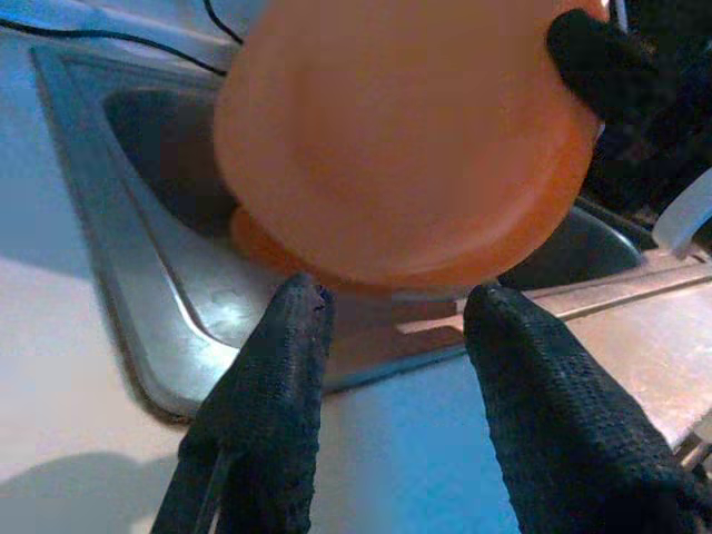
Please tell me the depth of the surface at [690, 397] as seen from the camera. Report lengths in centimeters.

about 25.3 centimeters

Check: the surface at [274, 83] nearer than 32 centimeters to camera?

yes

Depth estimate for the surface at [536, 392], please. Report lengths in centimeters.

about 6.7 centimeters

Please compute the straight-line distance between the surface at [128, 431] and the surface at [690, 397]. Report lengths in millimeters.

about 282 millimeters

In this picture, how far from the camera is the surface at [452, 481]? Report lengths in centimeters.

about 14.3 centimeters

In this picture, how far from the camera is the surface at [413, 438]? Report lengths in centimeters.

about 15.1 centimeters

